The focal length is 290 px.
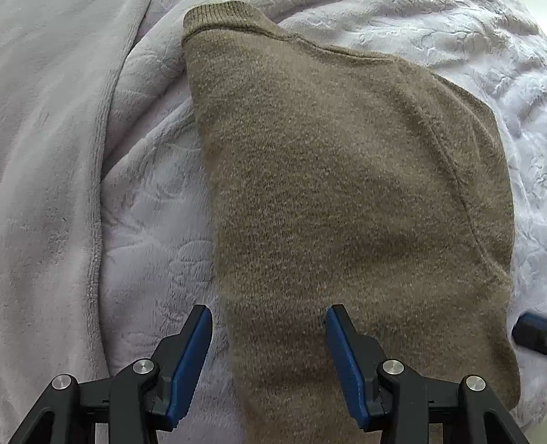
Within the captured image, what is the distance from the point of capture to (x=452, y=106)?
172 mm

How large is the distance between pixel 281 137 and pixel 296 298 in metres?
0.081

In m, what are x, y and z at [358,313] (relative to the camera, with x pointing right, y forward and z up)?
(0.043, 0.135, -0.045)

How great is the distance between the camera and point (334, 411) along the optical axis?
12.3cm

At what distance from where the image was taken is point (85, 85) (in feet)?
0.507

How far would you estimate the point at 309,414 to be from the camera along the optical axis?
4.78 inches

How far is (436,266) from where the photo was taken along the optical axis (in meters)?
0.146

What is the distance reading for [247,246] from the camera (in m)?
0.136

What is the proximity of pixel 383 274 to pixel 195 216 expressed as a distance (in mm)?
108

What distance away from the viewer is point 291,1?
19.8 cm

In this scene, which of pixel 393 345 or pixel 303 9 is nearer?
pixel 393 345

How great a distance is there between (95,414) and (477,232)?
0.213 metres

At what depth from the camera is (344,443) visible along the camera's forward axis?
0.118 meters

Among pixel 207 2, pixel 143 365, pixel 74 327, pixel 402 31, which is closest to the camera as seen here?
pixel 143 365

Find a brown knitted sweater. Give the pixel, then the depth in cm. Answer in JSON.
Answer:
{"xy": [341, 209], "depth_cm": 14.2}

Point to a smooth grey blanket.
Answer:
(10,153)

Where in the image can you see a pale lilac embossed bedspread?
(429,9)

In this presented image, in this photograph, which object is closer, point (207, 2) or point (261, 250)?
point (261, 250)

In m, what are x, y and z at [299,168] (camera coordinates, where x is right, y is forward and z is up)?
(0.013, 0.142, 0.027)

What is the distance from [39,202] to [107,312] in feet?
0.285
